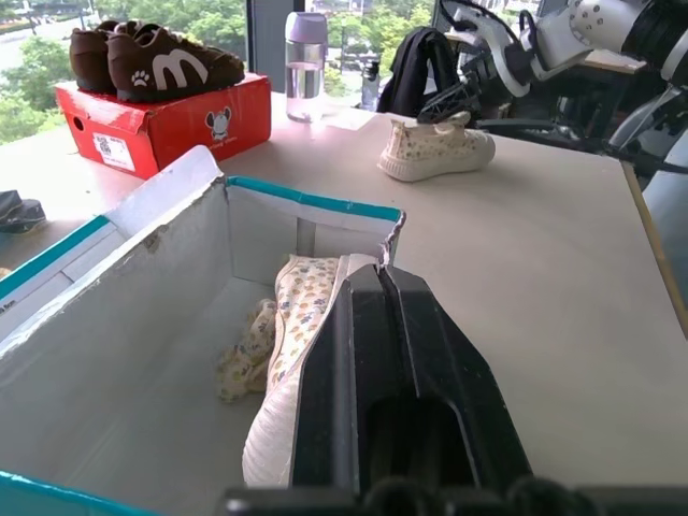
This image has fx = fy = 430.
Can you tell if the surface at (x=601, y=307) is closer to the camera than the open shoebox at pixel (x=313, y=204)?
No

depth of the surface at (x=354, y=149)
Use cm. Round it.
59

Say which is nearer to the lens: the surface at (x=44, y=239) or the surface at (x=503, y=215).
surface at (x=44, y=239)

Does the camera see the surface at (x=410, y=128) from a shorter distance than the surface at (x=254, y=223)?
No

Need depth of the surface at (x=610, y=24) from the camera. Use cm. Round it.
39

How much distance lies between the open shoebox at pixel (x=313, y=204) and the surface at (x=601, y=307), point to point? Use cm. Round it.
25

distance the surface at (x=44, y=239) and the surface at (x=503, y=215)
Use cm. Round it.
45

